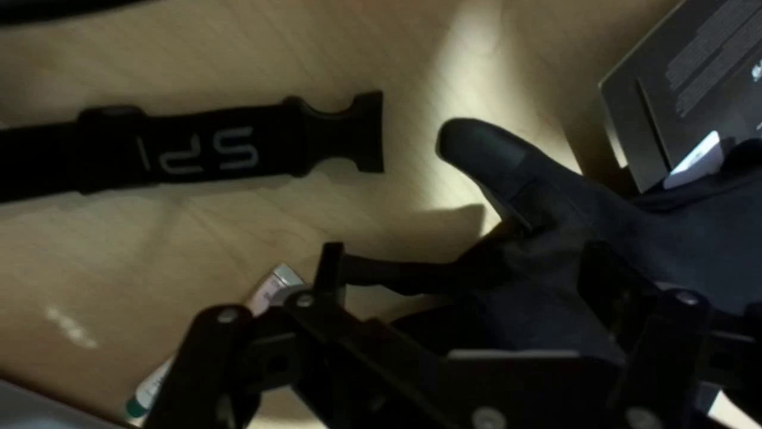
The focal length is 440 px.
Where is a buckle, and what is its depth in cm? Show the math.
Pixel: (109, 162)
Edge pixels: (105, 107), (113, 188)
Size in the image = √((113 − 105)² + (188 − 107)²) = 81 px
Actual size ≈ 3.0 cm
Distance from the camera = focal length × actual size / size in the image = 440 × 3.0 / 81 = 16.3 cm
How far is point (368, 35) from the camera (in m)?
0.167
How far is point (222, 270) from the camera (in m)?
0.206
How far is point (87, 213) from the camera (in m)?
0.181
